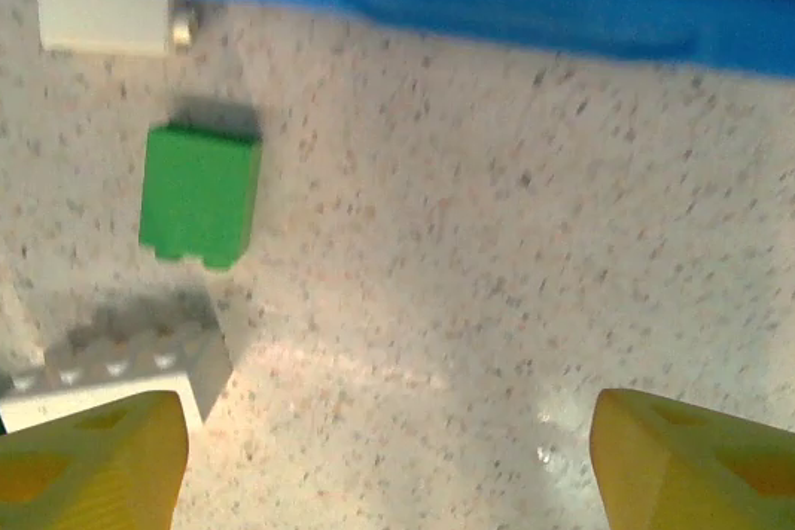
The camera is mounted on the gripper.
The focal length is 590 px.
Question: Find the green brick and give the pixel.
Answer: column 200, row 195

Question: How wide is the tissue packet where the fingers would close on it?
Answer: This image doesn't seem to have a tissue packet in it.

